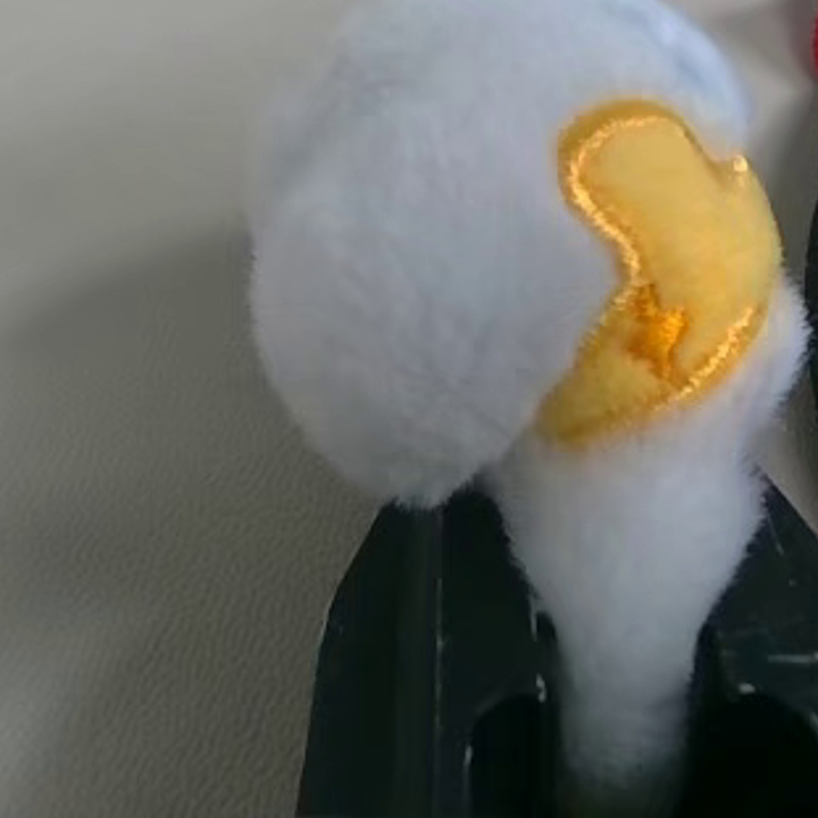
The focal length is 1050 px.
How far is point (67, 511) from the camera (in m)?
0.10
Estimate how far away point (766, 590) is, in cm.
6.8
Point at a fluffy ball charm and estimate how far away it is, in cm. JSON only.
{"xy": [514, 222], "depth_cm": 6.2}
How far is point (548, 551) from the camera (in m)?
0.07
